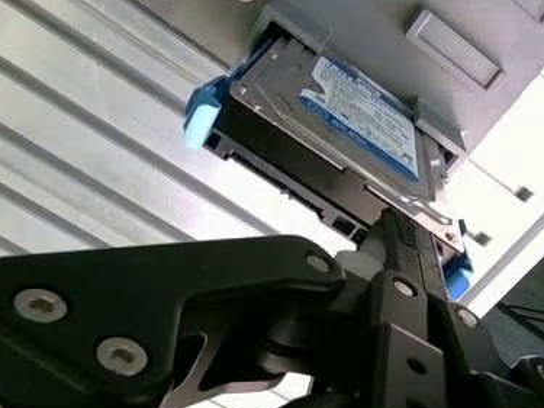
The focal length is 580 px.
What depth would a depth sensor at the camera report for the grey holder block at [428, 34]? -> 12 inches.
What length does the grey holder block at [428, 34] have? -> 2 inches.
